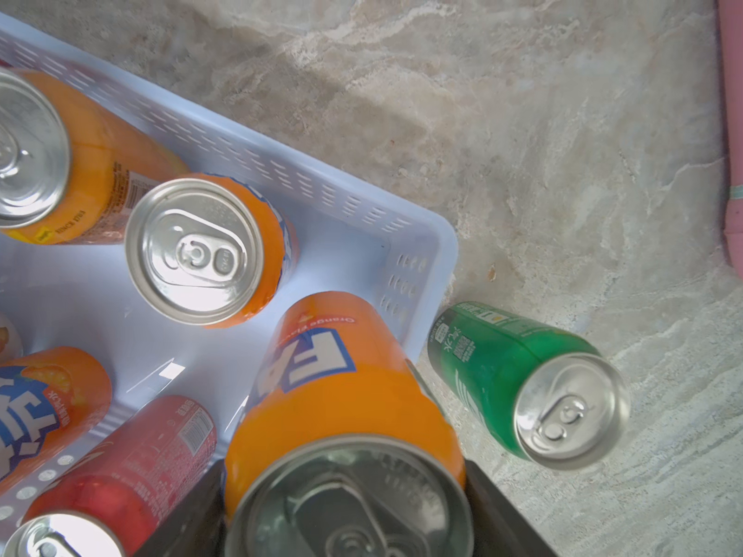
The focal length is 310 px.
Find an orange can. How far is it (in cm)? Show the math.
Pixel: (334, 386)
Edge pixels: (241, 424), (449, 424)
Size in pixels = 449 - 241 = 208 px
Physical size ≈ 5.3 cm
Distance from the camera = focal length · physical size / size in pixels = 310 · 5.3 / 208 = 7.9 cm
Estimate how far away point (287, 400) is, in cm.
7.7
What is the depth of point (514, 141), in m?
0.237
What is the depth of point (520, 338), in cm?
16.0
